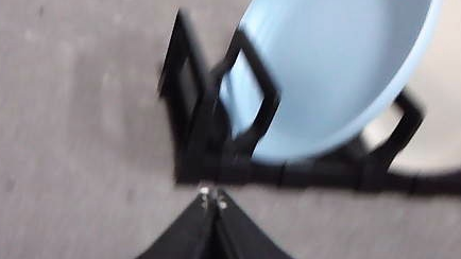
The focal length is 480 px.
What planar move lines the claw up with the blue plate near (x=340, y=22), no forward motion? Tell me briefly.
Just 4.0 in right and 0.1 in up.

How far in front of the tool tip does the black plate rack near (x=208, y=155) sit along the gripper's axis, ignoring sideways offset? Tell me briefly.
The black plate rack is 7.4 in ahead.

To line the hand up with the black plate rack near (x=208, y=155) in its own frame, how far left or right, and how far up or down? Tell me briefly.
Shift 0.1 in left and 3.1 in down.

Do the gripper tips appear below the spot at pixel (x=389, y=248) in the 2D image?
No.

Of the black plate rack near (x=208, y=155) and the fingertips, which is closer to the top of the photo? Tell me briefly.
The black plate rack near (x=208, y=155) is closer to the top edge than the fingertips.

